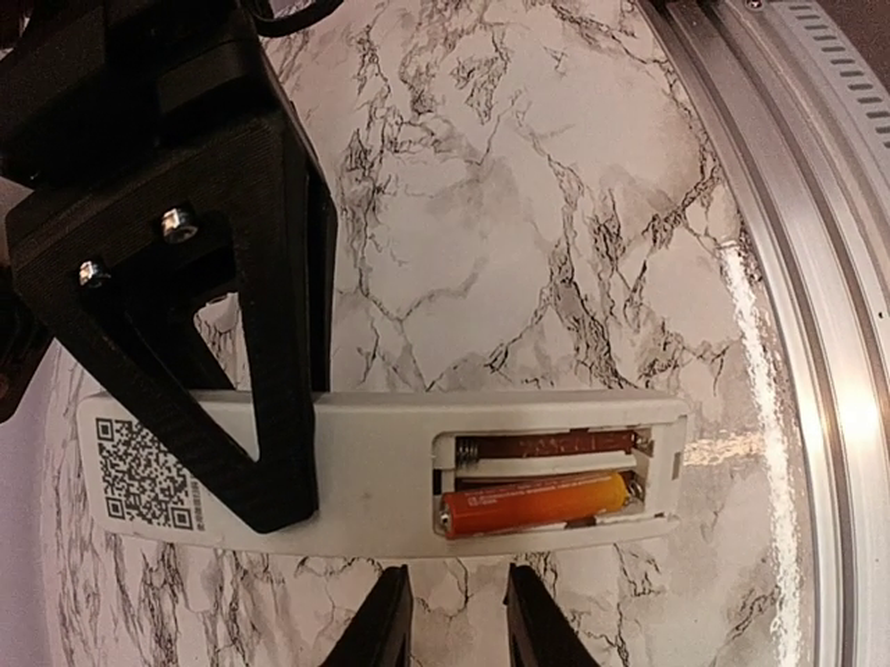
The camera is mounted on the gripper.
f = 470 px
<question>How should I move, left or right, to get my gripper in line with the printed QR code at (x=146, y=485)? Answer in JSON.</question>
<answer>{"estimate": "left"}</answer>
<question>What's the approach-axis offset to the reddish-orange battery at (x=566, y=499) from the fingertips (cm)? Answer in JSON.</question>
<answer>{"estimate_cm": 1.2}</answer>
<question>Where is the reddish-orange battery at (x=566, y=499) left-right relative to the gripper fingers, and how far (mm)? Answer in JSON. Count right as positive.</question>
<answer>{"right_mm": 24}</answer>
